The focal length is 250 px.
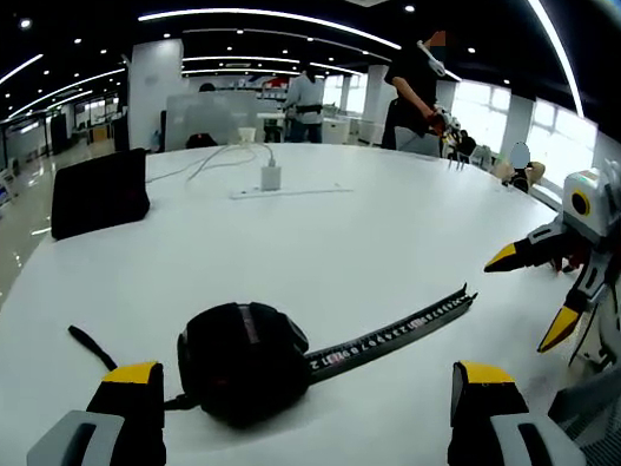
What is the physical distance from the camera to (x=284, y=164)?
773mm

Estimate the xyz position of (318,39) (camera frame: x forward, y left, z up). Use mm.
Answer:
(4149, -149, 4142)

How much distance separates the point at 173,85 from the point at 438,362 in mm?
5262

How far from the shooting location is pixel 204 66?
5.022 m

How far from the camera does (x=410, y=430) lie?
5.70 inches

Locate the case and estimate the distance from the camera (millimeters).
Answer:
(245,359), 118 millimeters

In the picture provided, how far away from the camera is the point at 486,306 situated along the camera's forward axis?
0.281 meters

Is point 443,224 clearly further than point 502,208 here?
No

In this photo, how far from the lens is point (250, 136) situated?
3.017 ft

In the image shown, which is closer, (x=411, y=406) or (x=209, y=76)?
(x=411, y=406)

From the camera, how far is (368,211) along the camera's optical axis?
507mm

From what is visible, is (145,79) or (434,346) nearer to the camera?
(434,346)

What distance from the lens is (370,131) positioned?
553.9 centimetres

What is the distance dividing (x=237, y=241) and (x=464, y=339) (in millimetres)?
336

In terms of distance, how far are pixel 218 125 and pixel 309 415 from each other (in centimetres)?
116.6

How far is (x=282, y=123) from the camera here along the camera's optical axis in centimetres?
328.1

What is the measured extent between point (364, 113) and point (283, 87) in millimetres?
2197

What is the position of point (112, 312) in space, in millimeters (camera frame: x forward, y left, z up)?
(212, 232, -86)
